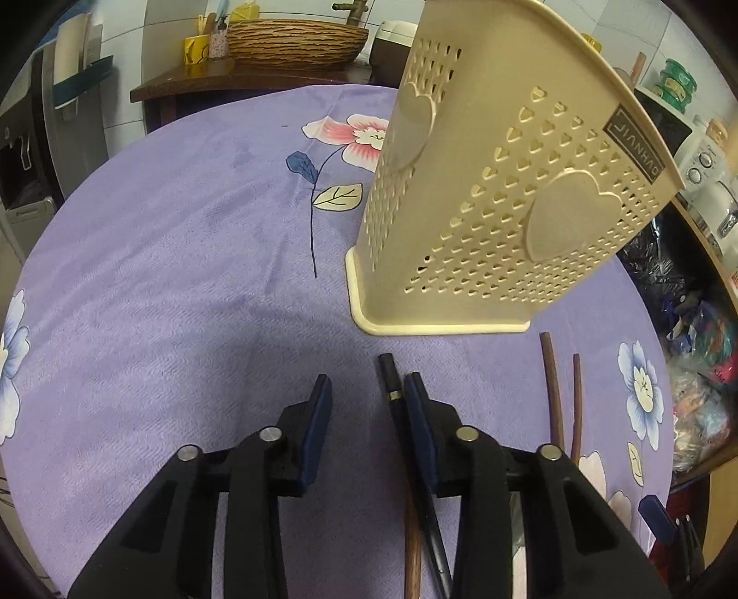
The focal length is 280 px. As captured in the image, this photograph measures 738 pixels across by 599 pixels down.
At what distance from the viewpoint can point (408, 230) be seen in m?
0.096

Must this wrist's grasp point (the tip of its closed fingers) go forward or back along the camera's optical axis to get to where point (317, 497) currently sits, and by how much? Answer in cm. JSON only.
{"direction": "back", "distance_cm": 3.0}

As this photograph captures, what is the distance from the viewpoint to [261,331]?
134 millimetres

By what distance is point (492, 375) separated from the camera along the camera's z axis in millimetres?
158

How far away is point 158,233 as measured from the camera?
0.144 meters

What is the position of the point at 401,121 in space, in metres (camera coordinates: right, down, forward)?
(0.012, -0.070, 0.088)

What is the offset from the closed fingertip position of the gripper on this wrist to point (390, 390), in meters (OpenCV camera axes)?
(0.010, 0.005, 0.003)

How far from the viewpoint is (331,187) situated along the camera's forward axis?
0.685 ft

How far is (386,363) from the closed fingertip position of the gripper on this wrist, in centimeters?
1.5

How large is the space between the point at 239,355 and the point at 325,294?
5.7 cm

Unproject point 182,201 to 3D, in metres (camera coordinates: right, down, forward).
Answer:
(-0.138, -0.080, 0.164)

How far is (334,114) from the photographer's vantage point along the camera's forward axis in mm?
297

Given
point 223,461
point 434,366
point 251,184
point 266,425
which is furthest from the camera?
point 251,184

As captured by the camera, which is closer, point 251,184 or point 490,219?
point 490,219

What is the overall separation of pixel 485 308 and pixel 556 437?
0.101m

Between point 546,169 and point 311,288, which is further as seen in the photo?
point 311,288

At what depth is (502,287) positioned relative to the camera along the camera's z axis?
13.0 cm

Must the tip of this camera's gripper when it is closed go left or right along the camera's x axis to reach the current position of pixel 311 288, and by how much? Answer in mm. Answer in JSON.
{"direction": "left", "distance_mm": 32}

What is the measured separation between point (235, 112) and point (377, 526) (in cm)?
41.1

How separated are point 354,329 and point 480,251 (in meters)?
0.076

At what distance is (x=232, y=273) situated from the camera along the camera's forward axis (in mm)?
146

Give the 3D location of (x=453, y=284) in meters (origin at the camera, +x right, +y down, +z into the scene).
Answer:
(0.038, -0.011, 0.125)

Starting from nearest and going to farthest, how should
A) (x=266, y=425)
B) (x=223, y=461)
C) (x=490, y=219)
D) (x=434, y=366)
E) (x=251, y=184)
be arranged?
(x=223, y=461)
(x=490, y=219)
(x=266, y=425)
(x=434, y=366)
(x=251, y=184)

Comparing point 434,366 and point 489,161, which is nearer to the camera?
point 489,161

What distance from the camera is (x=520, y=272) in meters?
0.119

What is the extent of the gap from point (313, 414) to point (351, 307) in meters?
0.075

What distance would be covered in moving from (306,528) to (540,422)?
0.150 m
